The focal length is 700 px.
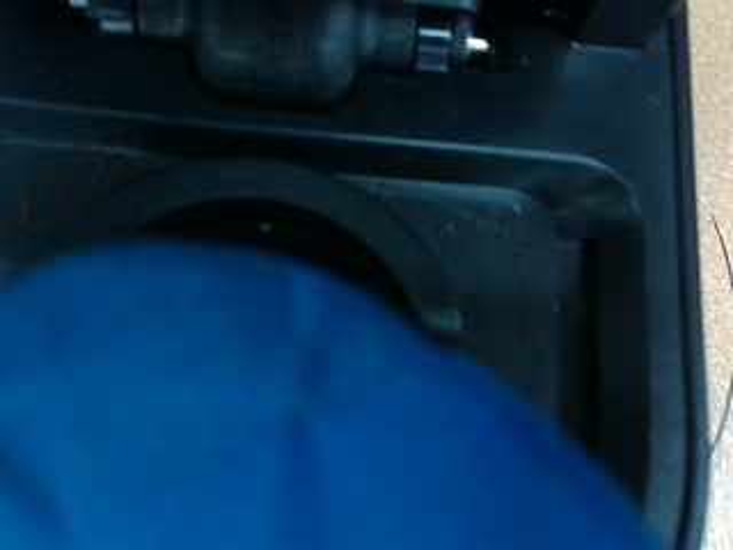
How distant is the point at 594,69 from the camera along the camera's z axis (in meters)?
0.101

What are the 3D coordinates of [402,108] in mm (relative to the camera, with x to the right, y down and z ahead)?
(3, -23, 97)

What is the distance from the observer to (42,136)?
9.9cm

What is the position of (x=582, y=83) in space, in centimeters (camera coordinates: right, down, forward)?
(2.9, -2.7, 10.0)

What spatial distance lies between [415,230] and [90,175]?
4.7cm

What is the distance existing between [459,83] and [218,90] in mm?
33

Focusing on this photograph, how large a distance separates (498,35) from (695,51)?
1.201ft

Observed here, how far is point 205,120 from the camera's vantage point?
95 mm

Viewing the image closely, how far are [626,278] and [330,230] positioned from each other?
0.134 feet

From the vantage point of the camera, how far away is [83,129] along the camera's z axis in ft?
0.319

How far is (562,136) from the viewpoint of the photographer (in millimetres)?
98

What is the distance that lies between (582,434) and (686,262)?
0.027m

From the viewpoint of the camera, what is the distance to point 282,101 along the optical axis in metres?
0.096

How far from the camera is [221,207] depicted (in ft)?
0.313

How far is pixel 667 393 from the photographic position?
9.0 centimetres

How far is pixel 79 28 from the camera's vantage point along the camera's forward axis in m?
0.096

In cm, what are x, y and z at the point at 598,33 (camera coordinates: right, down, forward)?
(3.1, -3.4, 9.9)

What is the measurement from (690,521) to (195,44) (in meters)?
0.088
